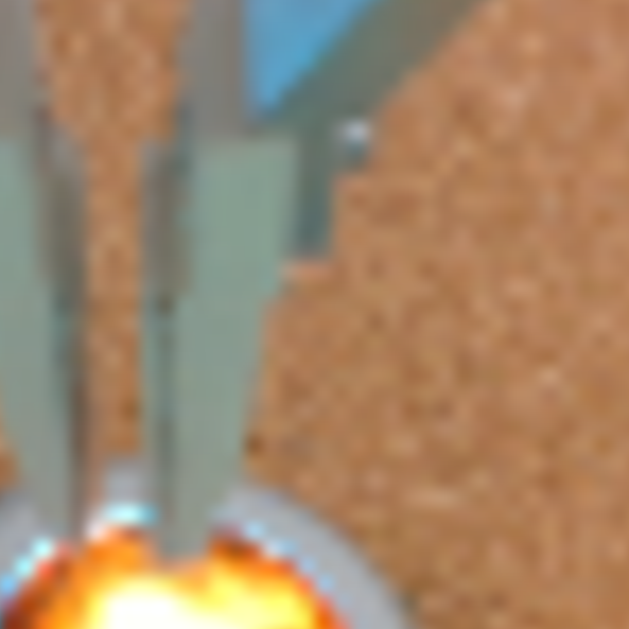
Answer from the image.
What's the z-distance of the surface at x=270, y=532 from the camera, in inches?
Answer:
8.9 in
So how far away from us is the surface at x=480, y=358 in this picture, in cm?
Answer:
30.8 cm
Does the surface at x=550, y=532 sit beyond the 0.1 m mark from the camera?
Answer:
yes
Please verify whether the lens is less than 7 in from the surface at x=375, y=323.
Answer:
no
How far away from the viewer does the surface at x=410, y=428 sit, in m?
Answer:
0.294 m
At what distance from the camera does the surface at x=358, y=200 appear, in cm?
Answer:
32.7 cm
